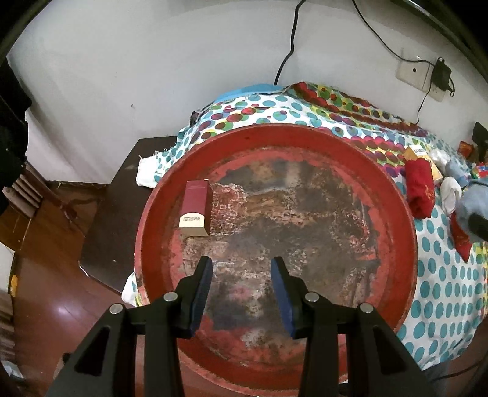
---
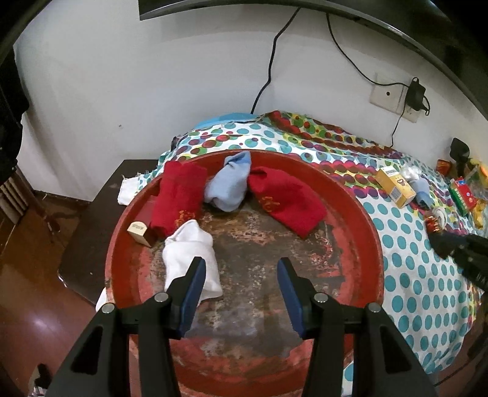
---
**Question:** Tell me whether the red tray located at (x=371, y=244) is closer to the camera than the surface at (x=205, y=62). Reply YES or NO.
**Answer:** YES.

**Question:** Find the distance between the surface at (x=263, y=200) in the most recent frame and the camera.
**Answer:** 23.3 cm.

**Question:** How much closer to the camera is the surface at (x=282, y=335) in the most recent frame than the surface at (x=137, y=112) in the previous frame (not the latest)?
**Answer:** 32.8 cm.

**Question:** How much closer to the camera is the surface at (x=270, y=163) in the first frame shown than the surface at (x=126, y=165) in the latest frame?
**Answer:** 31.0 cm.

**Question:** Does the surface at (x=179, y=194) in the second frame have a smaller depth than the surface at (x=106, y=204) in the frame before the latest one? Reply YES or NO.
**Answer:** YES.

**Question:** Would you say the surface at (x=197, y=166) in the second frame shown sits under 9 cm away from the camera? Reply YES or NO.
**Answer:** NO.

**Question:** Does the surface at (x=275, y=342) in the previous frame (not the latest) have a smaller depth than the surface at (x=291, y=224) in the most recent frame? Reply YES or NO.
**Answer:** YES.

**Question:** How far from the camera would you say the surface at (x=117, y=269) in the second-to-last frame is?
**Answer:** 34.9 cm.

